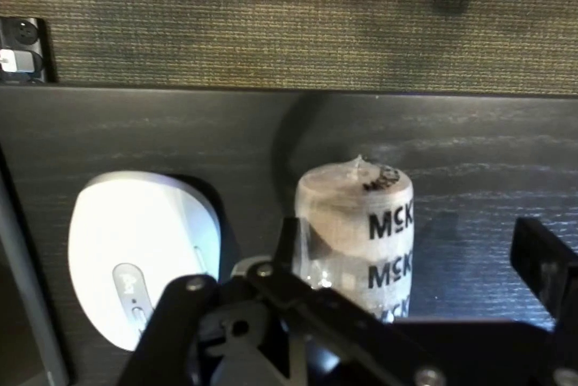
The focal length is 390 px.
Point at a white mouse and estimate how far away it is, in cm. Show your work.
Pixel: (139, 246)
Edges: (76, 295), (200, 191)
Size in pixels = √((200 - 76)² + (295 - 191)²) = 162 px
Real size ≈ 7.0 cm
Depth = focal length × real size / size in pixels = 390 × 7.0 / 162 = 16.9 cm
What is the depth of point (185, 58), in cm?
85.3
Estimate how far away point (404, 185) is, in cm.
15.8
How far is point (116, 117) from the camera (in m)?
0.18
